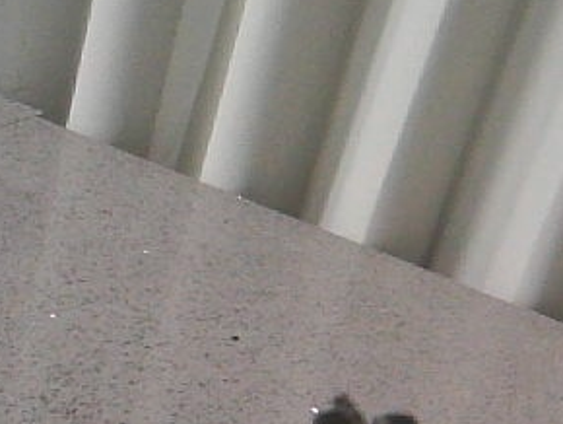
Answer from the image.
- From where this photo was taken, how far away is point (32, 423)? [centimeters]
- 46 cm
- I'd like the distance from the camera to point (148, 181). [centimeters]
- 76 cm
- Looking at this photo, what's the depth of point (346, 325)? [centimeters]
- 63 cm
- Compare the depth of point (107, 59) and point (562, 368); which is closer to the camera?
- point (562, 368)
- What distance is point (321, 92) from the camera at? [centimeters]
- 77 cm
